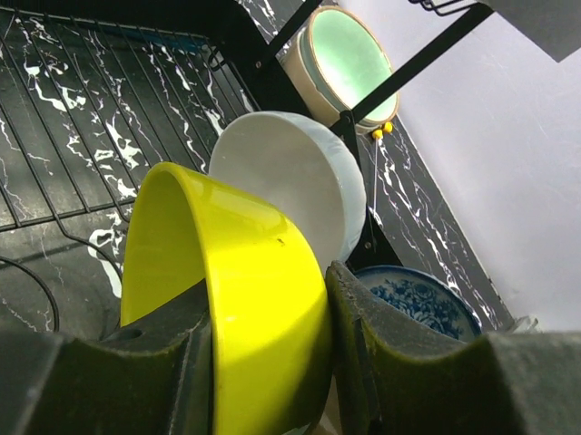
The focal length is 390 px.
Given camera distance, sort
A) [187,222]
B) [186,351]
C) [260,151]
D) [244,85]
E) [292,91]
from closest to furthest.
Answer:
[186,351] → [187,222] → [260,151] → [292,91] → [244,85]

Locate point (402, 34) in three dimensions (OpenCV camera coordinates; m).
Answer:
(0.207, -0.337, 0.719)

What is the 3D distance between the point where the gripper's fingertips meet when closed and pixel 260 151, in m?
0.126

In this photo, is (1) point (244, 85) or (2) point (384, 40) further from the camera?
(2) point (384, 40)

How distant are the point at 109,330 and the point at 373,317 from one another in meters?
0.188

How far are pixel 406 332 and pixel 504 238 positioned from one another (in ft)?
2.108

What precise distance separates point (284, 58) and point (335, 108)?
7.1cm

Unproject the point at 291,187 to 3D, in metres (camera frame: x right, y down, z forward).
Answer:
(0.001, -0.019, 0.250)

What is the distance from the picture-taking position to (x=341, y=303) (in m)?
0.103

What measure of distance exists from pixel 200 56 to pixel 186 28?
0.102 feet

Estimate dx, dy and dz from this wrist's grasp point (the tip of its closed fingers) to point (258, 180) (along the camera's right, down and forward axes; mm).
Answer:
(-21, -44, 122)

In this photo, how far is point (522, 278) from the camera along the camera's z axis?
2.031 ft

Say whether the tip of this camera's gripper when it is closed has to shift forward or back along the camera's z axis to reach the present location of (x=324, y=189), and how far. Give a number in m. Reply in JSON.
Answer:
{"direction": "forward", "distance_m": 0.076}

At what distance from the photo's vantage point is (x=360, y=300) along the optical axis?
10.1cm

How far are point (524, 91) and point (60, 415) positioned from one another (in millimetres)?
708

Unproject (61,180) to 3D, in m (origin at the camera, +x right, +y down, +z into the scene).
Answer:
(-0.145, -0.023, 0.247)

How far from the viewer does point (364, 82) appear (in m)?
0.392

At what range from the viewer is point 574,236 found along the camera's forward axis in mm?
568

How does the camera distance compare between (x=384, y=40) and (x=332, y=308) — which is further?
(x=384, y=40)

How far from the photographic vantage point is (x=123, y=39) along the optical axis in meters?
0.341

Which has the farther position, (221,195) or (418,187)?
(418,187)

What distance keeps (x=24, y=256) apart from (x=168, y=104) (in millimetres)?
177

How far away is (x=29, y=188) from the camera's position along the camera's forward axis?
233 mm

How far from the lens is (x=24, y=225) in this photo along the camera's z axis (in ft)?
0.724

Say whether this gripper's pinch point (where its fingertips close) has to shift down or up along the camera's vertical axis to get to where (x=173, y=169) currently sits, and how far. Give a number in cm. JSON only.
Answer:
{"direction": "up", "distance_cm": 3.3}

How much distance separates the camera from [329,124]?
34.6 centimetres

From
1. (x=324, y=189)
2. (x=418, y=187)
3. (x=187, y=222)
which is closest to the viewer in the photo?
(x=187, y=222)
